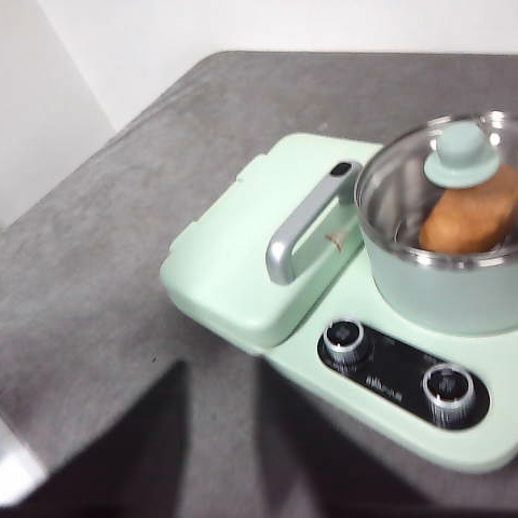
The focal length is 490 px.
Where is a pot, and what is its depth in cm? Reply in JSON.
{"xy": [489, 291], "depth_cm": 33.8}
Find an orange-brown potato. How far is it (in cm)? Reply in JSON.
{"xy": [471, 220], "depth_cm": 35.5}
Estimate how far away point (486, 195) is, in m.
0.355
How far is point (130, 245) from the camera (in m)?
0.726
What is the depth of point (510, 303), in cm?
34.7
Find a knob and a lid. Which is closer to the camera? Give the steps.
Knob: pixel (446, 383), depth: about 34.4 cm
Lid: pixel (249, 267), depth: about 47.4 cm
Comparison: 34.4 < 47.4
Closer to the camera: knob
